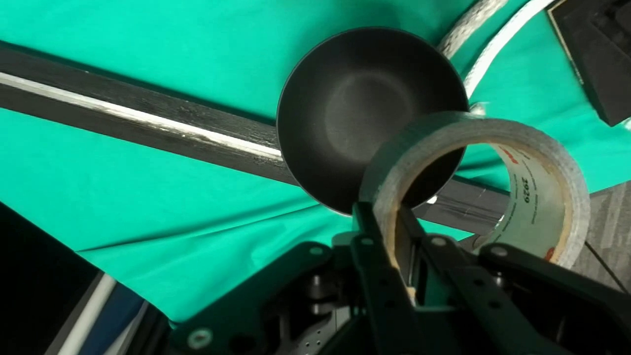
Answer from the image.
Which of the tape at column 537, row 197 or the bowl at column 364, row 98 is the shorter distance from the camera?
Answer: The tape
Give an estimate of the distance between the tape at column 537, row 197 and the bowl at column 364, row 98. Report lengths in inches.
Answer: 8.3 in
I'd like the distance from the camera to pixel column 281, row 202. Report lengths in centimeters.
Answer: 45.6 cm
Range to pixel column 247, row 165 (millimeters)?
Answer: 401 mm
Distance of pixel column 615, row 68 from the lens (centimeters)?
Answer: 33.5 cm
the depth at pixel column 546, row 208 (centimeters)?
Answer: 17.3 cm
